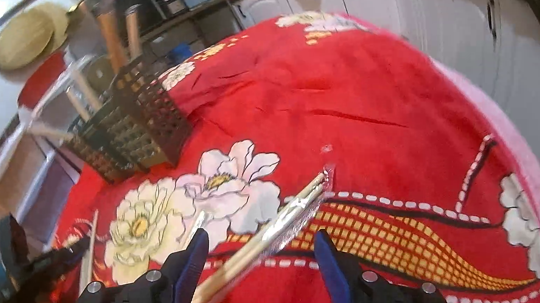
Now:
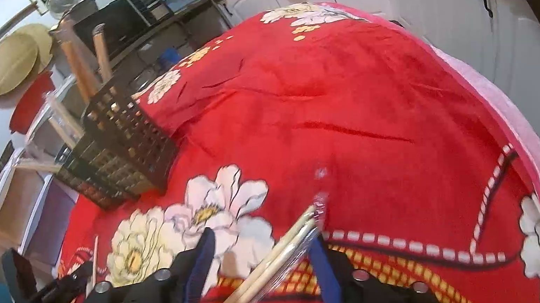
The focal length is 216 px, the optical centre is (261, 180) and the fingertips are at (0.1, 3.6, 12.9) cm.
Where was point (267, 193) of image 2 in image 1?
[278, 163]
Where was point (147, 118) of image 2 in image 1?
[167, 97]
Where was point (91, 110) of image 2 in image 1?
[119, 80]
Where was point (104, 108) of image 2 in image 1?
[131, 81]
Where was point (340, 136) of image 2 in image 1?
[345, 121]
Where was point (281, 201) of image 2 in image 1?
[290, 169]
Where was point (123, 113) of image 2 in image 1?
[147, 88]
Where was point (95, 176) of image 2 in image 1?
[109, 145]
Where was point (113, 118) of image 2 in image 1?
[137, 91]
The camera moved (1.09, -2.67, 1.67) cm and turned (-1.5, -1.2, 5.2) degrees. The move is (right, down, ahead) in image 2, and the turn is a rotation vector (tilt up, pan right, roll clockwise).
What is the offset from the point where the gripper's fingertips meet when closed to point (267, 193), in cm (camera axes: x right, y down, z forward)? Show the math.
In image 1: (278, 163)
Lens distortion: small
Without the rotation = (278, 163) rotated by (1.5, 1.2, -5.2) degrees = (281, 156)
Disparity in y = 156 - 193 = -37 px
Pixels from centre = 156 - 180 = -24 px
Depth = (focal length · move down - pixels from centre · move ahead) / disparity = (216 · (-2.67) - (-24) · 1.67) / (-37) = (-576.72 - (-40.08)) / (-37) = -536.64 / (-37) = 14.5 cm
Right of the camera = (x - centre x) · depth / focal length = (267 - 261) · 14.5 / 216 = 0.4 cm
Down from the camera = (y - centre y) · depth / focal length = (193 - 180) · 14.5 / 216 = 0.9 cm
Offset = (right, down, depth) - fingertips = (0.4, 0.9, 14.5) - (0.1, 3.6, 12.9) = (0.3, -2.7, 1.6) cm
If I closed now, would that point be between the fingertips? no
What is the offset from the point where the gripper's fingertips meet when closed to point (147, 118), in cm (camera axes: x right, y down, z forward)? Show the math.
In image 1: (167, 97)
Lens distortion: too large to triangulate
Estimated depth ≈ 21.0 cm
Right of the camera ≈ -12.8 cm
Down from the camera ≈ -7.0 cm
Offset = (right, down, depth) - fingertips = (-12.8, -7.0, 21.0) - (0.1, 3.6, 12.9) = (-12.9, -10.6, 8.1) cm
If I closed now, would that point be between the fingertips? no
